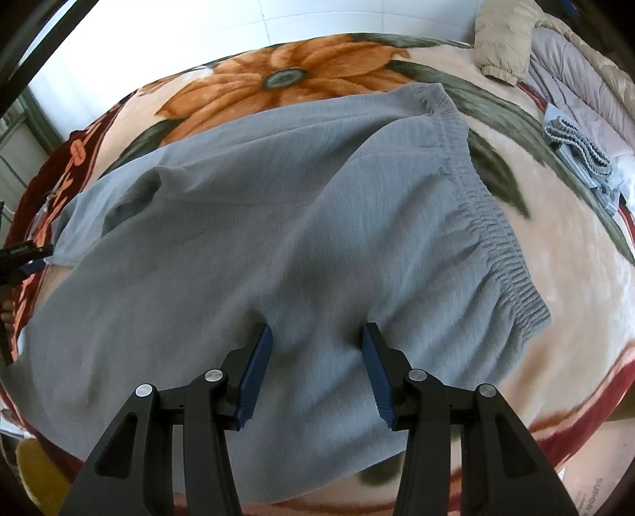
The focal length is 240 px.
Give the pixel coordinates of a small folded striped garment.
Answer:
(575, 155)

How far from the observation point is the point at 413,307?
0.119 m

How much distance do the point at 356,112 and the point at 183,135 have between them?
25.4 cm

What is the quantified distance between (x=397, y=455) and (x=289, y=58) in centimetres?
55.9

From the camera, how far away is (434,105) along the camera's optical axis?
0.166m

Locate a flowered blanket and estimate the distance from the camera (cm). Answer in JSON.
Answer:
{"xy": [301, 71], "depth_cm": 32.3}

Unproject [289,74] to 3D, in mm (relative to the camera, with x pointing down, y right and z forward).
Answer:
(-326, -48, 323)

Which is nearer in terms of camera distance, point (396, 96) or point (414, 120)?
point (414, 120)

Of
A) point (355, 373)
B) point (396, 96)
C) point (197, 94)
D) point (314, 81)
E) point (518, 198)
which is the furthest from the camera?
point (197, 94)

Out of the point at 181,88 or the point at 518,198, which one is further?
the point at 181,88

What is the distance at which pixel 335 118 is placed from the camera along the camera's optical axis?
0.201m

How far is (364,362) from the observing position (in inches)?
4.21

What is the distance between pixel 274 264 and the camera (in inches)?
5.17

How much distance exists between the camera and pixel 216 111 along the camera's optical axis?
30.7 cm

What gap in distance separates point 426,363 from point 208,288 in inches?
5.10

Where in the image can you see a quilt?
[575, 71]

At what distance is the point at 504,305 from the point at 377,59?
0.445 meters

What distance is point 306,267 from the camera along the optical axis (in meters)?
0.126

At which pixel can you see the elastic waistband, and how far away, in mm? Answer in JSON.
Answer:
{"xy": [488, 206], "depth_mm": 133}

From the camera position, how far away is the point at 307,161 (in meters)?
0.156

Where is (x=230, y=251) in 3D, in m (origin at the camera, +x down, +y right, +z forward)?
(-0.009, -0.053, 0.144)

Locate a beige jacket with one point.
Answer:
[504, 43]
